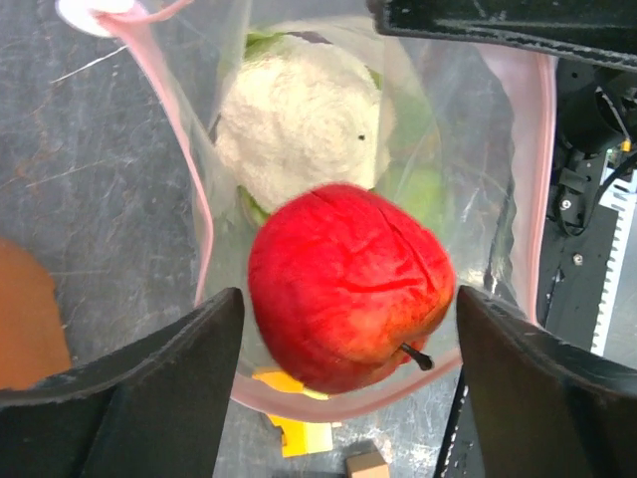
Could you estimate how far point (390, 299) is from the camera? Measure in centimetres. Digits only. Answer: 10.5
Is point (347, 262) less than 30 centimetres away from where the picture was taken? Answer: yes
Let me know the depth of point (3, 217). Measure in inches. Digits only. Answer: 14.1
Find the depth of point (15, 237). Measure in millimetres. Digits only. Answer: 357
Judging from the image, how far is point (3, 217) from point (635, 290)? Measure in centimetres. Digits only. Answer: 56.9
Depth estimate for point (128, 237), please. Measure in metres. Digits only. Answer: 0.365
